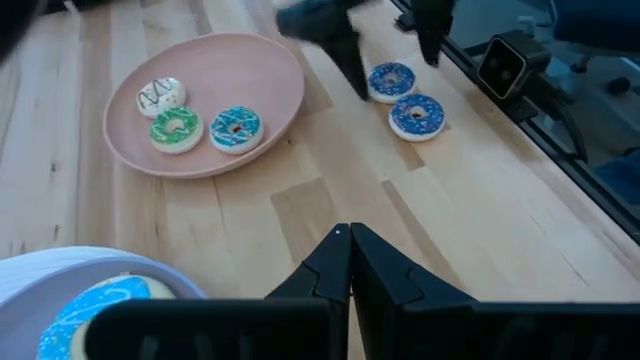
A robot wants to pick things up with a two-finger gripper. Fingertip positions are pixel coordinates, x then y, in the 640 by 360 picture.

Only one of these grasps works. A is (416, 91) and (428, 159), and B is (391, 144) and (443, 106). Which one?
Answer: B

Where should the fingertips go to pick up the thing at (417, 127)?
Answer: [[378, 116], [454, 130]]

